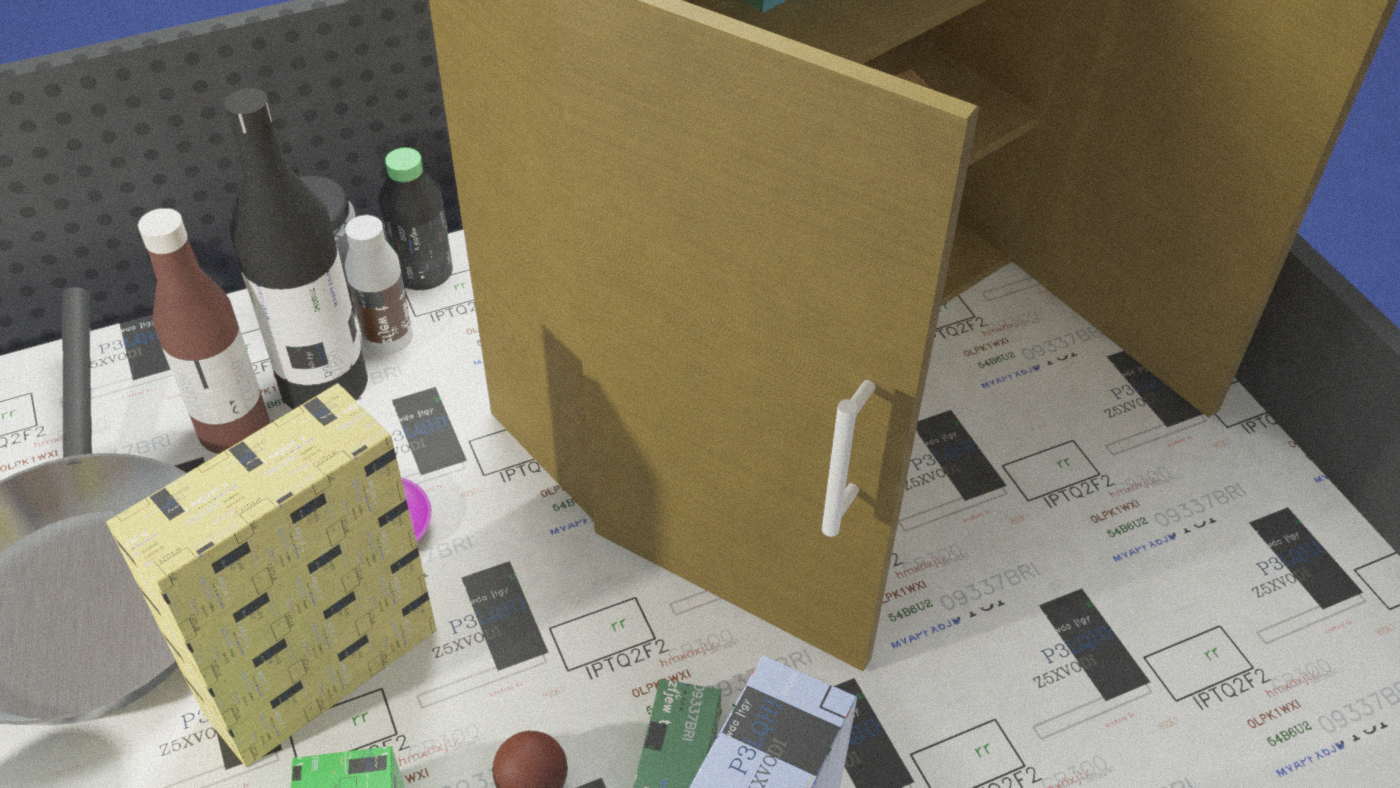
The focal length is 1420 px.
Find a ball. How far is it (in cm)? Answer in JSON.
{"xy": [530, 762], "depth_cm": 95.3}
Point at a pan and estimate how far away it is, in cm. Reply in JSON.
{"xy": [75, 567], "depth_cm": 110.7}
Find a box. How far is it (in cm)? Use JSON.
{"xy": [283, 570], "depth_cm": 90.5}
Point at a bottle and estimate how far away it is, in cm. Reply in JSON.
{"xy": [377, 288], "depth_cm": 120.7}
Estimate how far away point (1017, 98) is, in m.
1.235
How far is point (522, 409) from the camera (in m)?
1.154
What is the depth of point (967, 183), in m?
1.341
